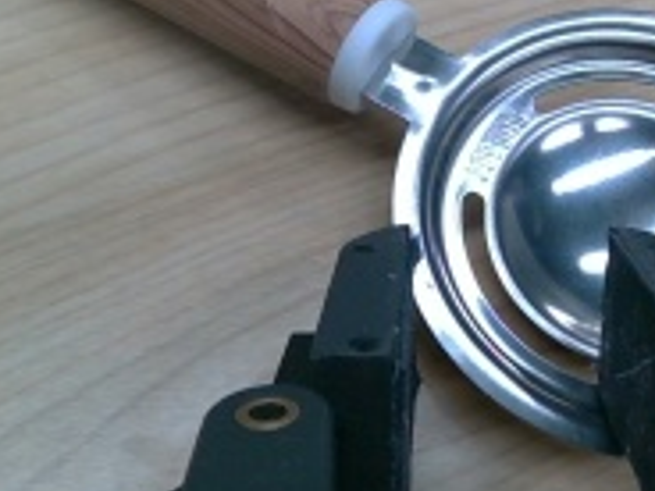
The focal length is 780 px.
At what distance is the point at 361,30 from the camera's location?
11.1cm

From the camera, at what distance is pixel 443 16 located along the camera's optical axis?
0.146m

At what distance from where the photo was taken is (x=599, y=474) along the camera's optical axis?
101 millimetres

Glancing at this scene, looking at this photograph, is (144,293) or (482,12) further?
(482,12)

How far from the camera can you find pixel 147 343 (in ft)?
0.359

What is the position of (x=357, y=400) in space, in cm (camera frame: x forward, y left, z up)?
(6.8, -0.3, -1.4)

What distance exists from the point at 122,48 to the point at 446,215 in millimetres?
66

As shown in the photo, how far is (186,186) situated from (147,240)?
1.1cm

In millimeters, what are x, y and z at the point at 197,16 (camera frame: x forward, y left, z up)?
(125, 19, 35)

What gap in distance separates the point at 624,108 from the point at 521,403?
0.046 meters

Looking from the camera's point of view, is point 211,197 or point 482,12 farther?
point 482,12

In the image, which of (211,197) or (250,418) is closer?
(250,418)

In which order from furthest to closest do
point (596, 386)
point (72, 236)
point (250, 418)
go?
point (72, 236), point (596, 386), point (250, 418)

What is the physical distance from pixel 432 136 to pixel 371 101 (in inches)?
0.50

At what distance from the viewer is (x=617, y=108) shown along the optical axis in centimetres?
10.8

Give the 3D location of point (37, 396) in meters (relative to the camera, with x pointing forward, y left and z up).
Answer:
(0.105, 0.037, -0.020)

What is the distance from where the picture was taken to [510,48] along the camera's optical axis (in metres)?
0.113

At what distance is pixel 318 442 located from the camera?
0.202ft

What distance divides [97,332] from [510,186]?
0.197 feet

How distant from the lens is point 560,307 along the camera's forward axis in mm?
100

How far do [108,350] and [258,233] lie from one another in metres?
0.027

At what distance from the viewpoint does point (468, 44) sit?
14.3 cm

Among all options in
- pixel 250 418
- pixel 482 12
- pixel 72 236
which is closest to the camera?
pixel 250 418
